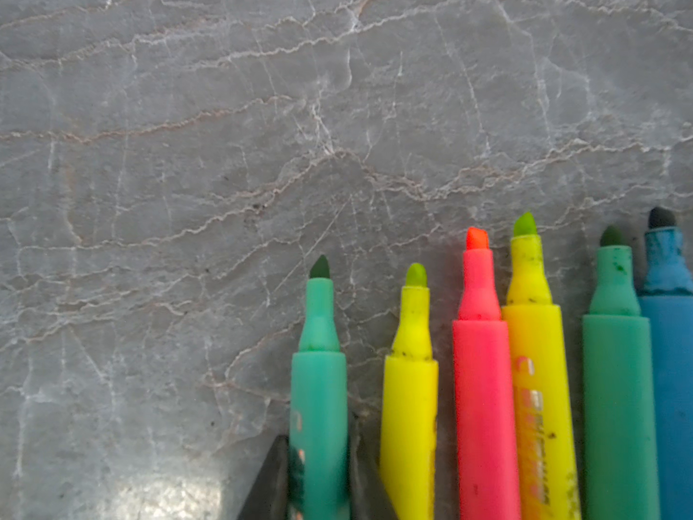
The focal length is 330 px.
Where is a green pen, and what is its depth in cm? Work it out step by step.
Position in the image: (320, 501)
Endpoints: (290, 411), (347, 412)
Apparent size = √((347 - 290)² + (412 - 411)²) = 57 px
True size ≈ 1.5 cm
Distance = focal length · true size / apparent size = 330 · 1.5 / 57 = 8.7 cm
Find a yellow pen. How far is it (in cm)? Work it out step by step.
Position in the image: (550, 504)
Endpoints: (514, 393), (568, 388)
Apparent size = √((568 - 514)² + (393 - 388)²) = 54 px
True size ≈ 1.4 cm
Distance = focal length · true size / apparent size = 330 · 1.4 / 54 = 8.6 cm
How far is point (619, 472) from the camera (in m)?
0.085
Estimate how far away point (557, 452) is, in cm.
8.5
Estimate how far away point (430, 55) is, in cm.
11.4
